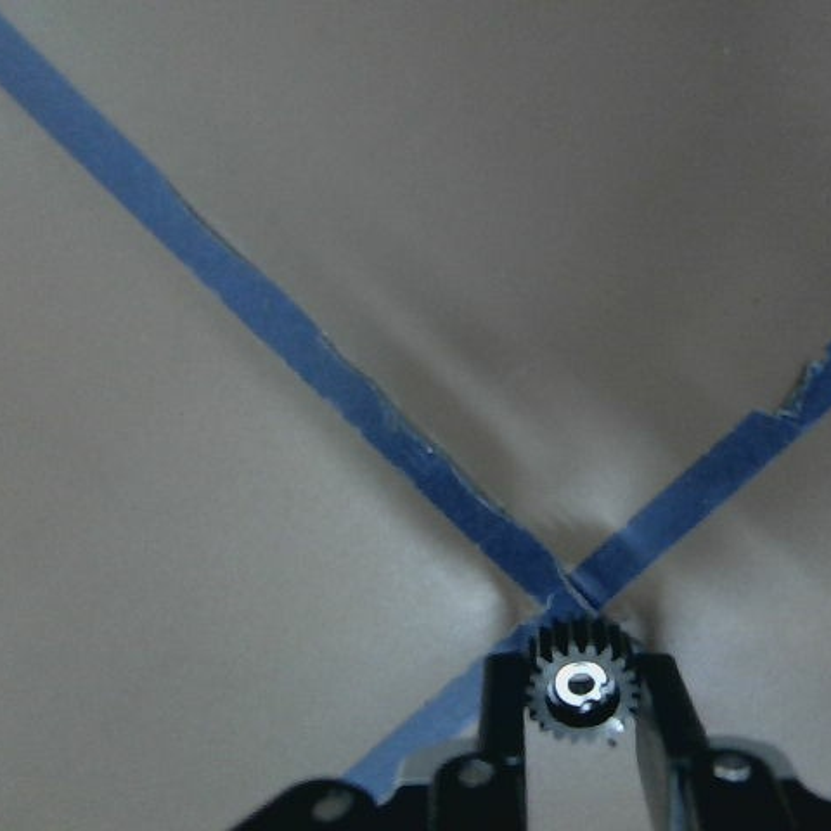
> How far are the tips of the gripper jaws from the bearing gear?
Around 14mm to the bearing gear.
